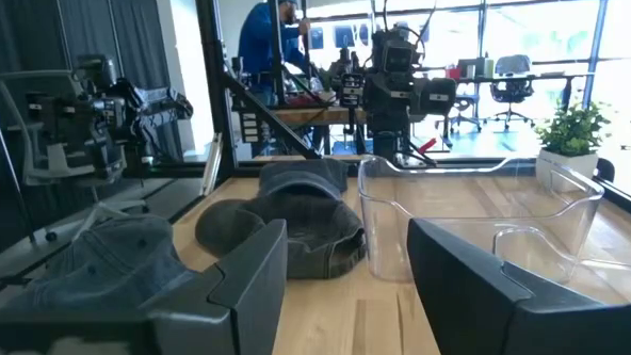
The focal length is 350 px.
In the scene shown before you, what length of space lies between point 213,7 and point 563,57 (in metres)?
4.20

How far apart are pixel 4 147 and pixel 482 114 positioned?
4.12m

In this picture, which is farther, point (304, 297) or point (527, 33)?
point (527, 33)

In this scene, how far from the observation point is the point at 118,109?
78.6 centimetres

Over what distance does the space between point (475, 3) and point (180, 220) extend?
4.10 meters

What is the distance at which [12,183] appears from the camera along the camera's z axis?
2.16m

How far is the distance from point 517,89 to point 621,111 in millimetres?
1081

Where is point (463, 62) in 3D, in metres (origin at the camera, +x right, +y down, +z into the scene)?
(1.635, -1.273, 3.819)

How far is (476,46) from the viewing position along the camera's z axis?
12.427 ft

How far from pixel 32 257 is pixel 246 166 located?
6.743 feet

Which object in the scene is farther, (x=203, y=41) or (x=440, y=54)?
(x=440, y=54)

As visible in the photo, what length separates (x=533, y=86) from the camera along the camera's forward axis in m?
3.61

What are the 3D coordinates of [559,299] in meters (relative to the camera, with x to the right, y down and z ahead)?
(0.043, 0.022, 0.060)

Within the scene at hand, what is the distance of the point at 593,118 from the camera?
56.7 cm

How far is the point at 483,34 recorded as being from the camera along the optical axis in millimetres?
3744

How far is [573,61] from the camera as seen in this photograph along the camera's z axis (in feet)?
11.96

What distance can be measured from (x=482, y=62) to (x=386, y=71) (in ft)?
12.38

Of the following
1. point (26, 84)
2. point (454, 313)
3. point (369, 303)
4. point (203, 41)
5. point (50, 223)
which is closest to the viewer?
point (454, 313)

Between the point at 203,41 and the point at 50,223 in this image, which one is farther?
the point at 50,223

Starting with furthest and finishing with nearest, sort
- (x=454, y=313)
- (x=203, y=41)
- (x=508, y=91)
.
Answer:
(x=508, y=91) > (x=203, y=41) > (x=454, y=313)

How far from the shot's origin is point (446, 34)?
381.1cm

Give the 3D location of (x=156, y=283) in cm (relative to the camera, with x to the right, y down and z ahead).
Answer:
(-16.9, 11.2, 36.9)

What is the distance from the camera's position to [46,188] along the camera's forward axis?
2309 mm
